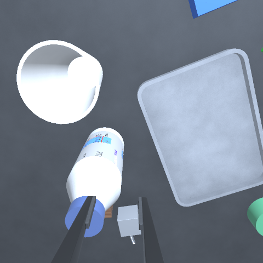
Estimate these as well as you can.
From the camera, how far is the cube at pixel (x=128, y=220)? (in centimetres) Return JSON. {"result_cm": 32.3}
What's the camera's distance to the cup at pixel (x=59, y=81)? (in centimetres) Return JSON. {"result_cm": 25.3}
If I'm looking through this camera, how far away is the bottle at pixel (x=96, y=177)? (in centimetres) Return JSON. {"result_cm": 19.6}
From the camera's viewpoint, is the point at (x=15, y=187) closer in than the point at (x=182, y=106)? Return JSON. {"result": false}
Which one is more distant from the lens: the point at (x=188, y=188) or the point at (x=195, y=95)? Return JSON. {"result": "point at (x=188, y=188)"}
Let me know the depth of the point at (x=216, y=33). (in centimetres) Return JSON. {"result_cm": 26.8}
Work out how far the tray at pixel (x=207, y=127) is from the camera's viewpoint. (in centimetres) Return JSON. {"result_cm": 30.5}
